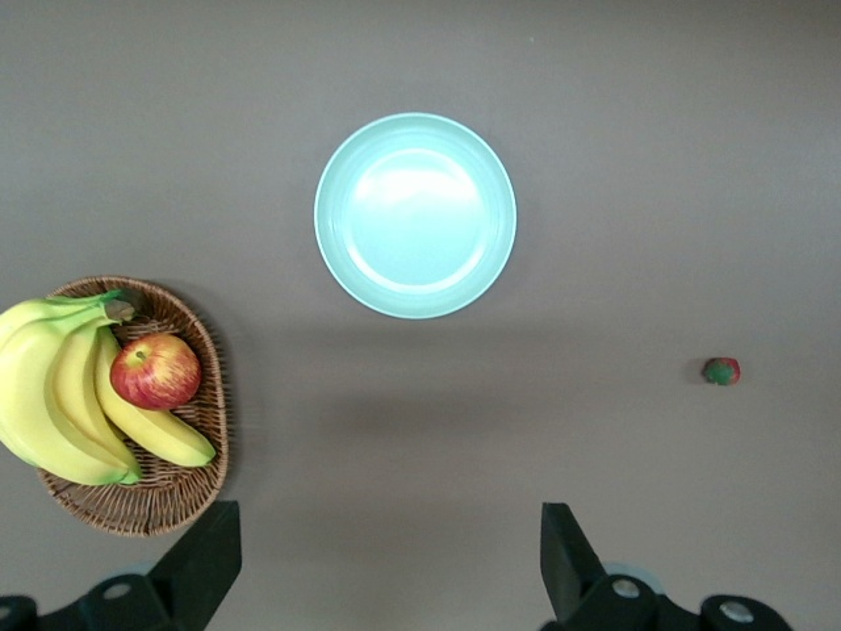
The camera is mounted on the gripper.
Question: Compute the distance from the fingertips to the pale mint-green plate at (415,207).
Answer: 0.394 metres

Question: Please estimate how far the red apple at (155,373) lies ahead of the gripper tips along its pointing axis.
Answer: 0.311 metres

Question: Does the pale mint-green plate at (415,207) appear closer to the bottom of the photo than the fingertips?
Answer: No

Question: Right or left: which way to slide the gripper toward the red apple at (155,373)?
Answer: Left

